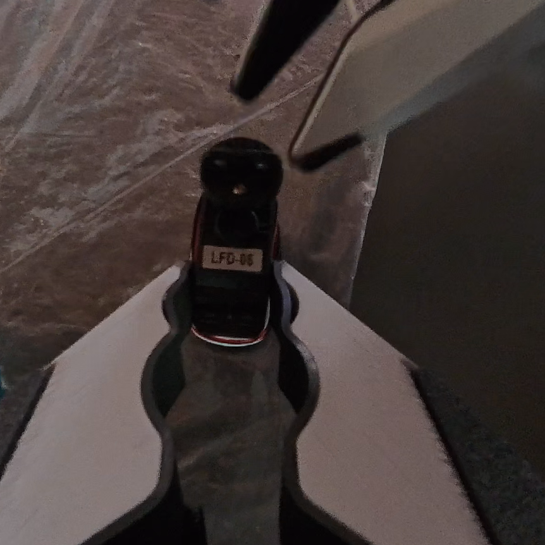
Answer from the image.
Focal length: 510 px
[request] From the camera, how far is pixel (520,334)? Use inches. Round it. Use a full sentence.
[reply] Seen from the camera, pixel (520,334) lies at a depth of 6 inches.
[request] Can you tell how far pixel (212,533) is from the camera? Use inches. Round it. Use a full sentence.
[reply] The camera is separated from pixel (212,533) by 5 inches.
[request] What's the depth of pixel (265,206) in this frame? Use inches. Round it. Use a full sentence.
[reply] From the viewpoint of this photo, pixel (265,206) is 5 inches away.
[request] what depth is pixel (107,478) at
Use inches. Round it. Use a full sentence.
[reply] Pixel (107,478) has a depth from the camera of 3 inches.
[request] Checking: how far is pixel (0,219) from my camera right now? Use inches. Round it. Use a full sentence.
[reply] In camera coordinates, pixel (0,219) has a depth of 7 inches.
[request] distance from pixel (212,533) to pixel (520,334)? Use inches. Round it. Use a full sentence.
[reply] From pixel (212,533) to pixel (520,334) it is 4 inches.
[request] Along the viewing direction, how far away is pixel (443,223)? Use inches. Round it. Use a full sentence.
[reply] Looking through the camera, pixel (443,223) is about 7 inches away.
